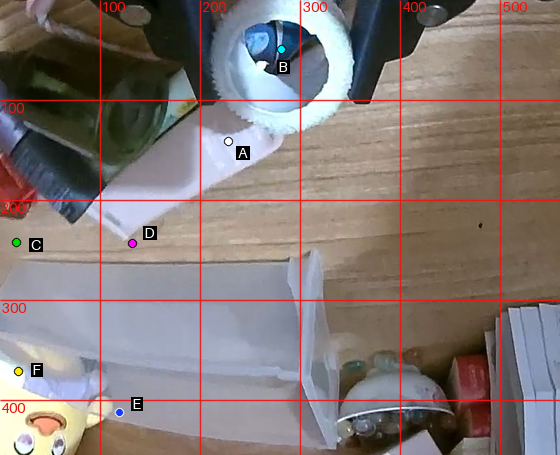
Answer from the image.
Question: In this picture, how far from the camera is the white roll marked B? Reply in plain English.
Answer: In this image, the depth of the white roll marked B is roughly 12.3 cm.

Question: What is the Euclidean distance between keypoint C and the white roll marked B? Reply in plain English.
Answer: The direct distance between keypoint C and the white roll marked B works out to 26.5 cm.

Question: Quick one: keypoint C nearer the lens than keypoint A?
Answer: No

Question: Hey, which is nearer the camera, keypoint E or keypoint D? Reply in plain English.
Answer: Comparing keypoint E with keypoint D, the nearer to the camera is keypoint D.

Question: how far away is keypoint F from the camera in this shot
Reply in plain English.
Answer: Measured from the camera, keypoint F is 30.9 cm away.

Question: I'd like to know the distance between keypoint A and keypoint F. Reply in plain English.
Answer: Between keypoint A and keypoint F, the distance is 32.1 cm.

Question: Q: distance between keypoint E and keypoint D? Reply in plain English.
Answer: Taking depth into account, keypoint E and keypoint D are 20.2 cm apart.

